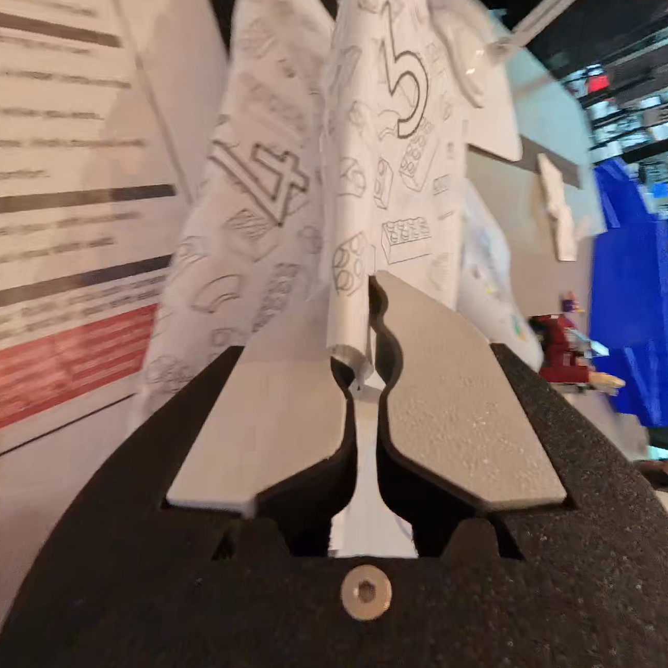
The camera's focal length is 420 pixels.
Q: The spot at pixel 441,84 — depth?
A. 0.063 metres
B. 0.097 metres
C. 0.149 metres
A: C. 0.149 metres
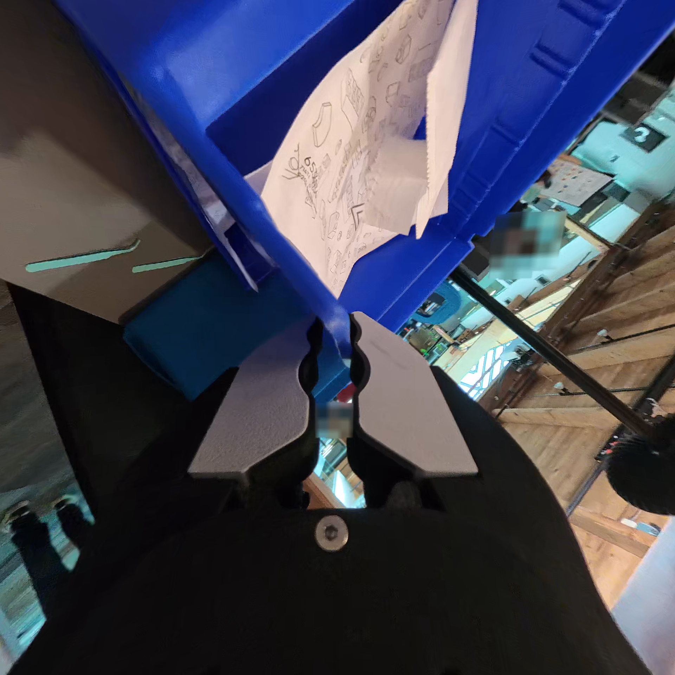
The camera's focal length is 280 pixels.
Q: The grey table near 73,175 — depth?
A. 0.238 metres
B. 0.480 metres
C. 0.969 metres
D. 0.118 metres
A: A. 0.238 metres
